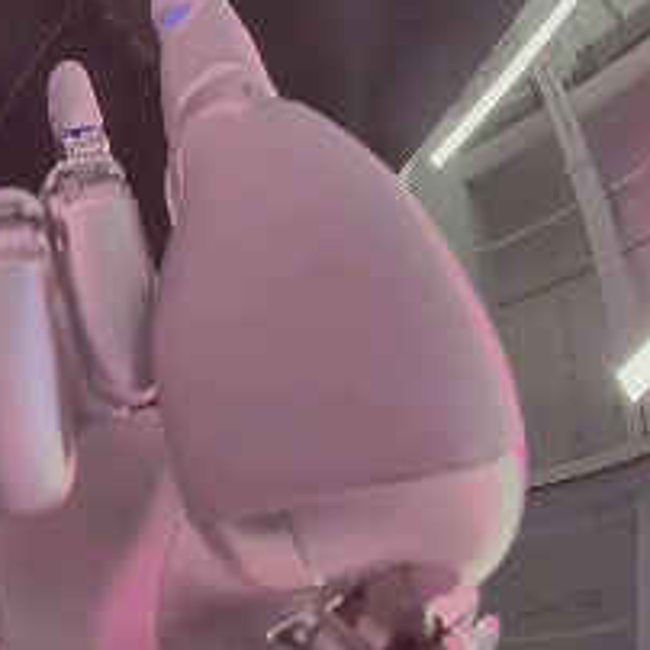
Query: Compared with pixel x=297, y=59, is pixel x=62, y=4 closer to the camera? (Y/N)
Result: Y
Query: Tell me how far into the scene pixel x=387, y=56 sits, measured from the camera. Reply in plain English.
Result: Seen from the camera, pixel x=387, y=56 lies at a depth of 948 mm.
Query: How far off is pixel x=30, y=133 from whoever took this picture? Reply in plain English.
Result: The camera sees pixel x=30, y=133 at a depth of 636 mm.
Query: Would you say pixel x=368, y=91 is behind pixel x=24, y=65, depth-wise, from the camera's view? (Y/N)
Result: Y
